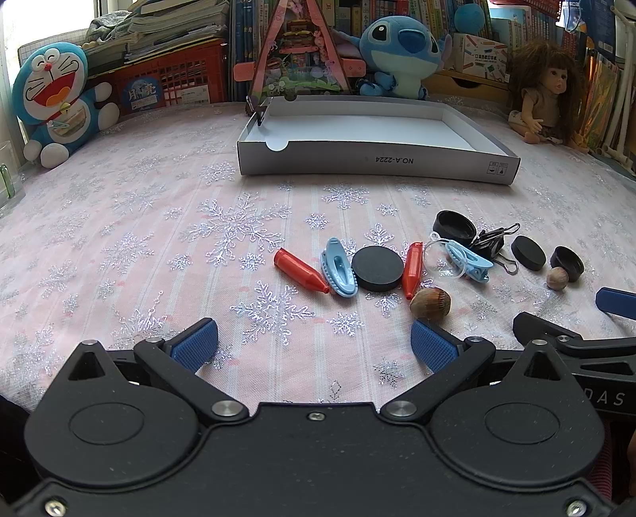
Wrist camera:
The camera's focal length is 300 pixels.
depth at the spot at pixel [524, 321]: 0.13 m
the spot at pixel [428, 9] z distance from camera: 0.46 m
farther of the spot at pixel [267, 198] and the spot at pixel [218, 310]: The spot at pixel [267, 198]
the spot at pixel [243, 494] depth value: 0.04 m
